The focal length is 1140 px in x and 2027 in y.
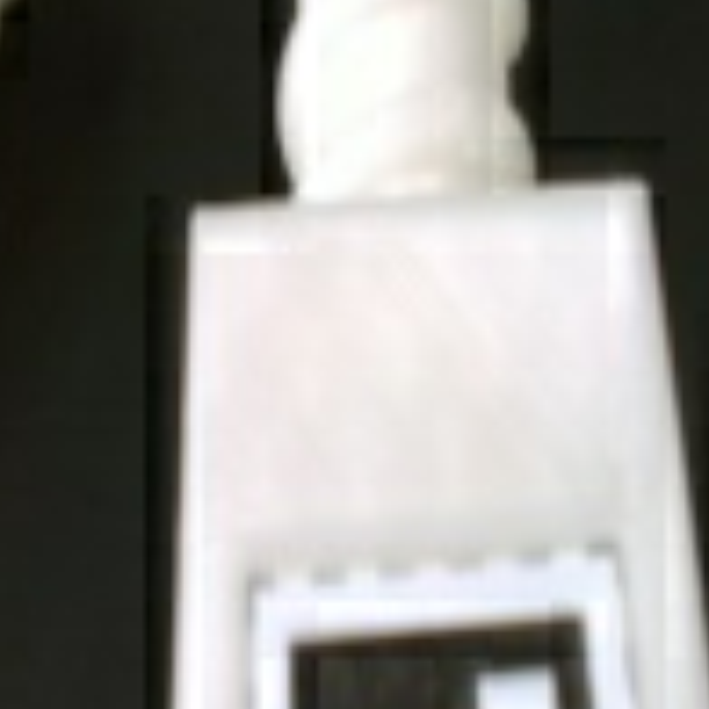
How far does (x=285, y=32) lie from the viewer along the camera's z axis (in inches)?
8.77

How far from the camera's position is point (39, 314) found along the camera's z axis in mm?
201

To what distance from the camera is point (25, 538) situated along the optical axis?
0.607 feet

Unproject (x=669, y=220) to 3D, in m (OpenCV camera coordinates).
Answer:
(0.056, -0.013, 0.202)

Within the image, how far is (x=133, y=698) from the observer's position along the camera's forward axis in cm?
17.4

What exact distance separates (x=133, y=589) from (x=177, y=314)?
0.031m

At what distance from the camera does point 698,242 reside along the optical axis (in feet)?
0.657

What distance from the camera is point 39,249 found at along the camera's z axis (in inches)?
8.11

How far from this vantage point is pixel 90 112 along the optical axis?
0.218 m

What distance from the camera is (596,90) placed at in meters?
0.214

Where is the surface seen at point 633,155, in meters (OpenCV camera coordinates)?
(0.051, -0.020, 0.208)

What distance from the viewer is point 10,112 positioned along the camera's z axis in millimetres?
218

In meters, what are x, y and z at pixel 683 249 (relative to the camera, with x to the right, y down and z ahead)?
(0.058, -0.010, 0.199)
